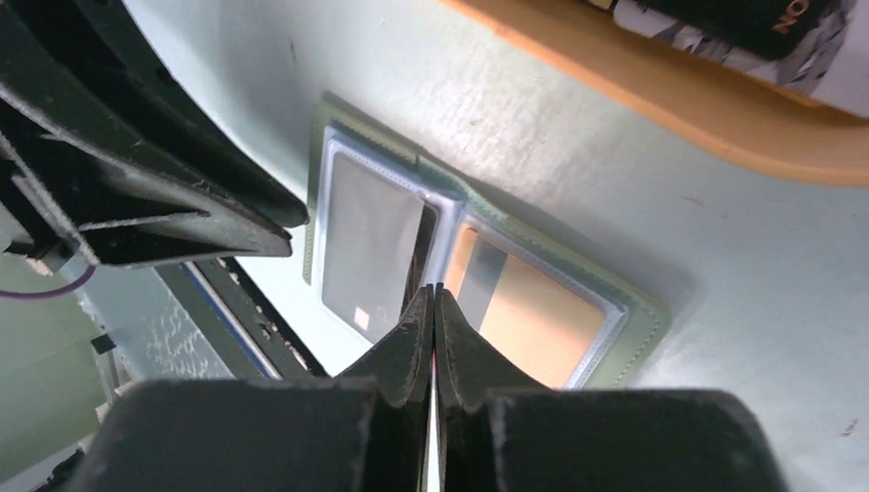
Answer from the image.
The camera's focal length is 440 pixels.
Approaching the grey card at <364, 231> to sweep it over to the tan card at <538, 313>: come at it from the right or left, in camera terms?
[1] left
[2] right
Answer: [1]
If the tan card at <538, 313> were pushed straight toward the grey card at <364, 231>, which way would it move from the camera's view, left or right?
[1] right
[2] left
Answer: [2]
